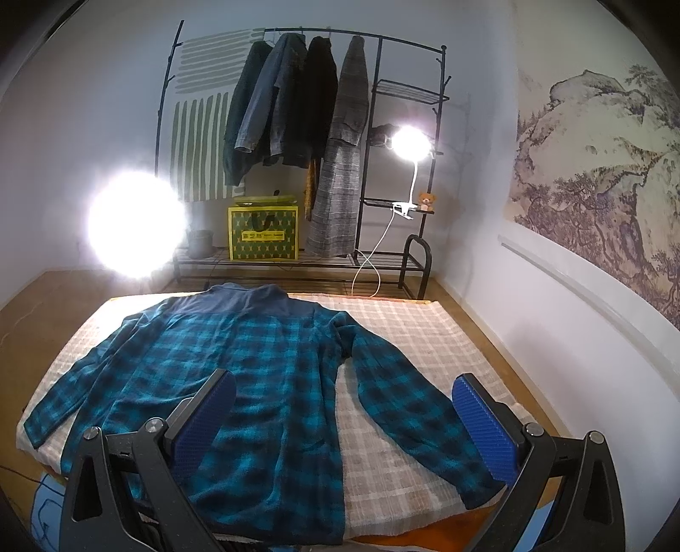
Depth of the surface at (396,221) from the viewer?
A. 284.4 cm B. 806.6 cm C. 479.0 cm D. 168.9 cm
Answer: D
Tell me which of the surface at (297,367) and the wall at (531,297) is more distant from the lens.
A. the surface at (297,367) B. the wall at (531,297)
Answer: B
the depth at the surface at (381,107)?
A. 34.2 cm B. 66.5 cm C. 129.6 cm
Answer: C
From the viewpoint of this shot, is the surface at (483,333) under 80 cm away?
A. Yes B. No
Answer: B
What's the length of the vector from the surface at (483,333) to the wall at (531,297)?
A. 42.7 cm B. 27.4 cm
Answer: A
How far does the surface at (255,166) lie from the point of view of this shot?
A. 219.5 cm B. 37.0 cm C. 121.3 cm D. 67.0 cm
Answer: C
